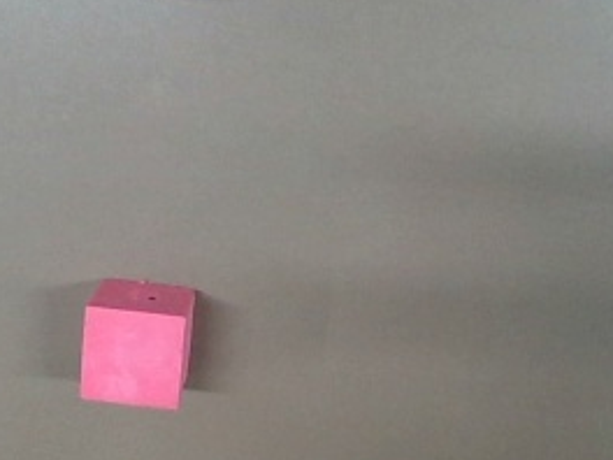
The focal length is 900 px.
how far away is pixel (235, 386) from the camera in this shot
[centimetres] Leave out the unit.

59.6

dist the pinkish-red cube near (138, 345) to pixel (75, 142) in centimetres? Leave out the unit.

13.4

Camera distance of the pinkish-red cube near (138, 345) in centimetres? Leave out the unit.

52.7

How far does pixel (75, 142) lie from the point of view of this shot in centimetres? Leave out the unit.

55.7

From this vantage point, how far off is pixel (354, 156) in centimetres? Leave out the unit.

56.6

